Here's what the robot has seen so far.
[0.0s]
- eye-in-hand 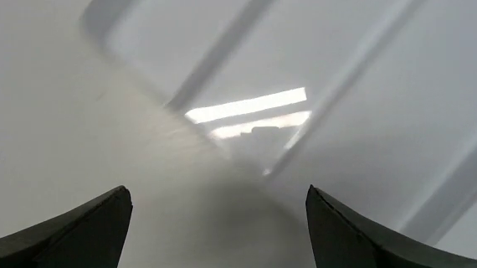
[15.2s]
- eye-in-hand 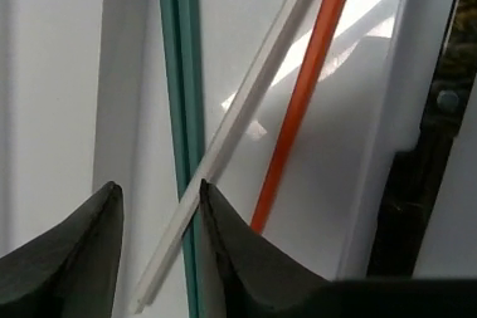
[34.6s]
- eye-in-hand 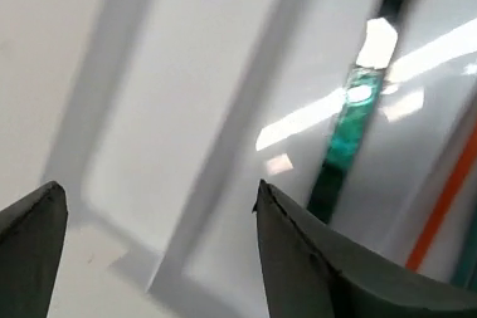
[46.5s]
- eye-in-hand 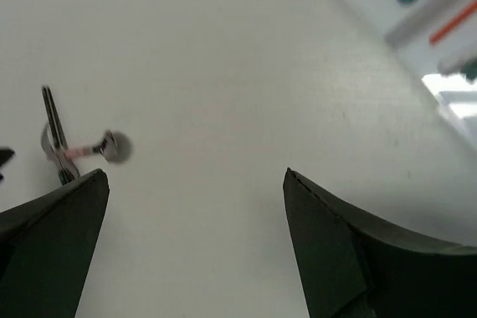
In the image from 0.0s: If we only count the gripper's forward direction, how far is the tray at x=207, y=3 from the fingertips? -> 15.8 cm.
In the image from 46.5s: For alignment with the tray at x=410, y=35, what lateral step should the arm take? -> Right by 13.9 cm.
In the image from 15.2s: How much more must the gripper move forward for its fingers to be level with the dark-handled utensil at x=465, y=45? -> 4.1 cm.
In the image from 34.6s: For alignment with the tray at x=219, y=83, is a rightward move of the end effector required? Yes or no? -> Yes.
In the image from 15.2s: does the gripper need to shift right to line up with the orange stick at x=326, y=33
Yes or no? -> Yes.
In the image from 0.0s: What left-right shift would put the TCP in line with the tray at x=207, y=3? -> Left by 1.2 cm.
